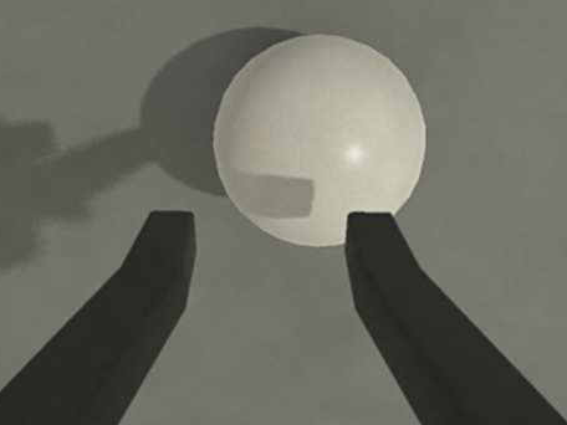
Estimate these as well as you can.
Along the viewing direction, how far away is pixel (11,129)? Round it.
I'd say 0.20 metres.
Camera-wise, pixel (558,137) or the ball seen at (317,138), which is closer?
The closer one is the ball seen at (317,138).
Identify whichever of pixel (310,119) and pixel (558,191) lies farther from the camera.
Pixel (558,191) is deeper.
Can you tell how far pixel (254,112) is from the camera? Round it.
0.14 metres, roughly.
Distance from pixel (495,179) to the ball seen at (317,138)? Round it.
~0.09 metres
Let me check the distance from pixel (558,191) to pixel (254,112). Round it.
That's roughly 0.12 metres.
